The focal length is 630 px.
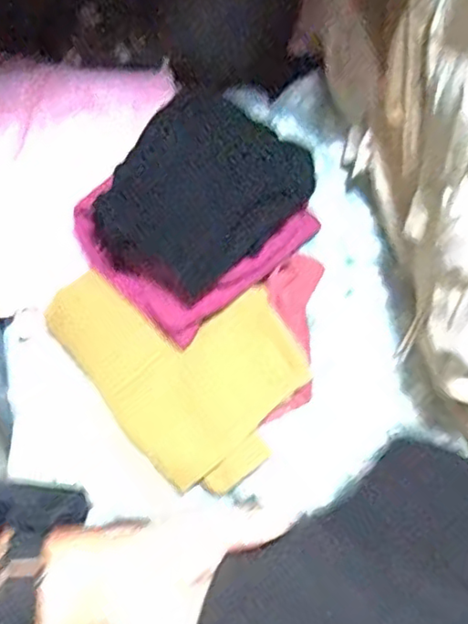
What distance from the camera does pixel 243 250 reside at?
81.2cm

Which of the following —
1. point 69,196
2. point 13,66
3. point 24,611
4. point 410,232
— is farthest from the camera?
point 69,196

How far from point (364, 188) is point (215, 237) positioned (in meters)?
0.342

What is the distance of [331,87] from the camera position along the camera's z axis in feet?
3.462

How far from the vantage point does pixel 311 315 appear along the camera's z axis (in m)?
1.010

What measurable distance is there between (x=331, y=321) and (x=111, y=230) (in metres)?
0.380

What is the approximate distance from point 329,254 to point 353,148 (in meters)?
0.176

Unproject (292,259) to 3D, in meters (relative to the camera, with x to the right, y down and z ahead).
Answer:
(0.088, -0.080, 0.953)

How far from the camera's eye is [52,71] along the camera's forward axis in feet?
3.142

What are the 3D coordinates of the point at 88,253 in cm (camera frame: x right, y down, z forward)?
(-20.6, -8.3, 88.5)

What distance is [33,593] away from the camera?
33.5 centimetres

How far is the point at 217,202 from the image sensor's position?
81.6cm

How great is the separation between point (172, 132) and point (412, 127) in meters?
0.315

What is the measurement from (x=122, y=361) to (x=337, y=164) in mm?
514

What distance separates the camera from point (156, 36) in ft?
3.517

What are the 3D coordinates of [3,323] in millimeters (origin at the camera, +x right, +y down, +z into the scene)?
(-357, 18, 954)

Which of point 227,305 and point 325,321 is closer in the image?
point 227,305

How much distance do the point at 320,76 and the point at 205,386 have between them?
584mm

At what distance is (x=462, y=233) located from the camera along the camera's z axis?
0.687 metres

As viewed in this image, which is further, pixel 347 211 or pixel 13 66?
pixel 347 211

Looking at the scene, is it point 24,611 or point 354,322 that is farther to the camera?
point 354,322

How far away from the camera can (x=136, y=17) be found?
102.5 centimetres

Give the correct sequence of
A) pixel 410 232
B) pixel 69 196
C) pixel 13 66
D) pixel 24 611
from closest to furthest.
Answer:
pixel 24 611
pixel 410 232
pixel 13 66
pixel 69 196
